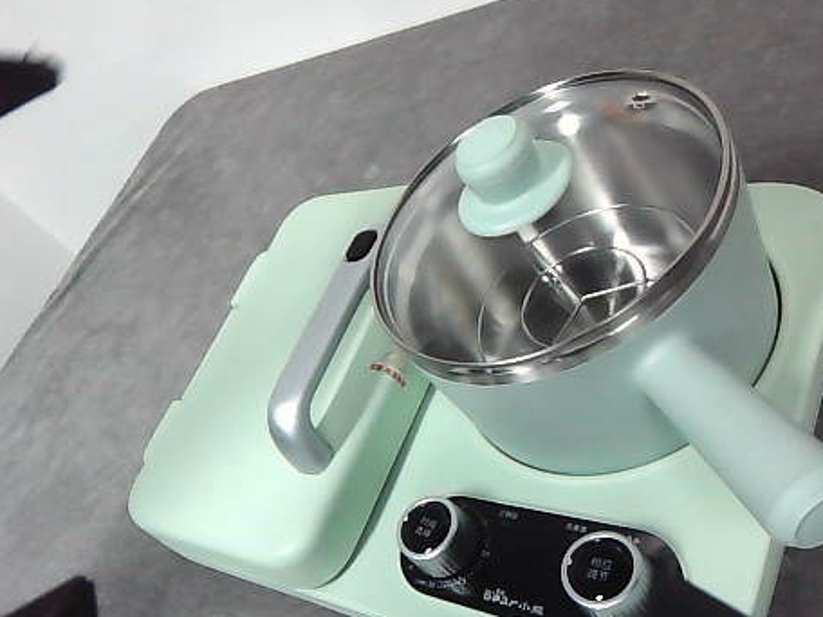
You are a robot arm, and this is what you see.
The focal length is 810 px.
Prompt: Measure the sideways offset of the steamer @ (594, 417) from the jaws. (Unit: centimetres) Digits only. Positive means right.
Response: +8.7

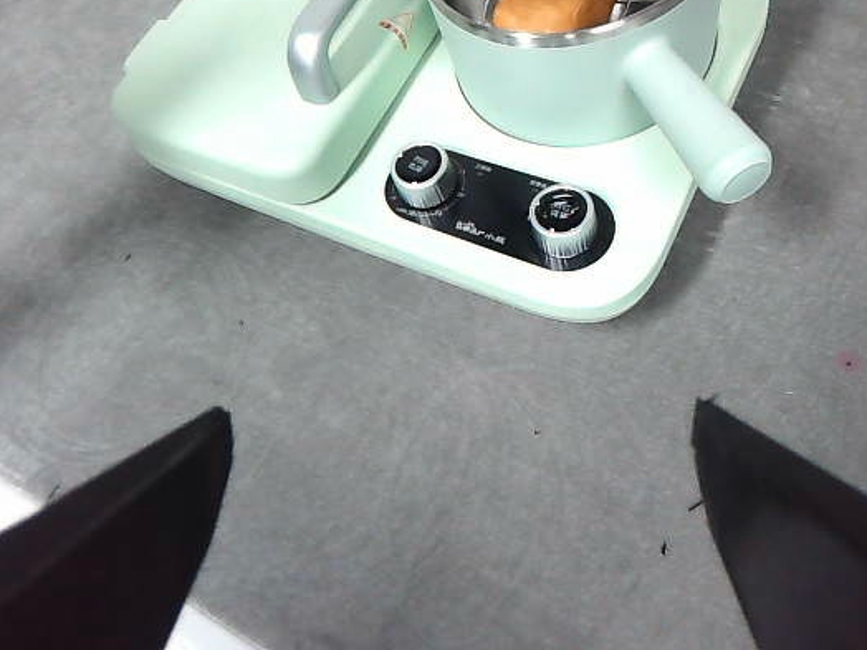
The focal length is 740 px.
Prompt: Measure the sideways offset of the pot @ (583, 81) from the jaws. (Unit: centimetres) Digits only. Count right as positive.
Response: +5.9

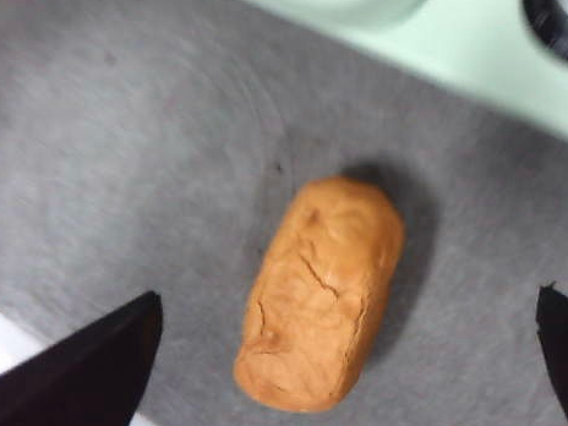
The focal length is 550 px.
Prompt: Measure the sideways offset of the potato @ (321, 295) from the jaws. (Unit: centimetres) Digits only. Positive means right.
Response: -1.1

